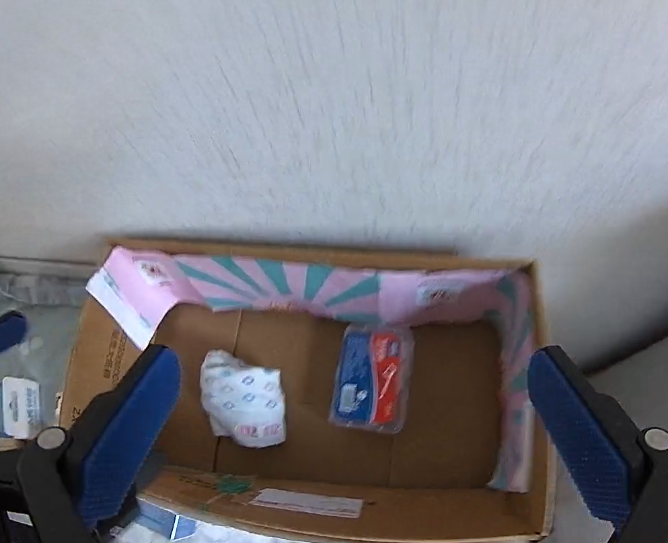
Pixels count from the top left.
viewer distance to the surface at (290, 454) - 28.8 cm.
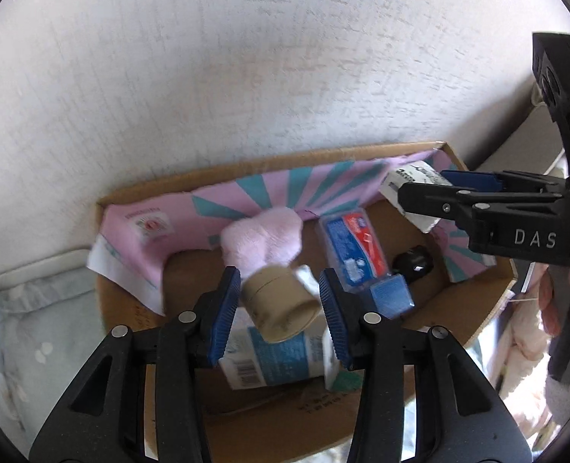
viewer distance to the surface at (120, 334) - 6.1 cm.
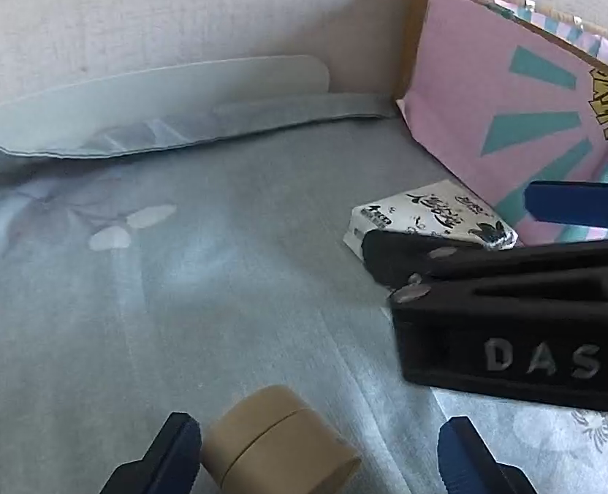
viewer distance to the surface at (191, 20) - 25.4 cm.
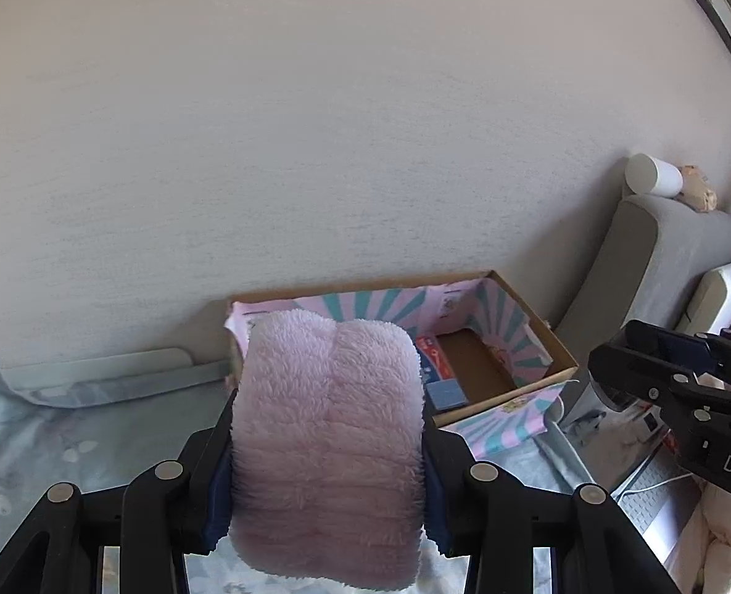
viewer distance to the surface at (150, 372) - 37.6 cm.
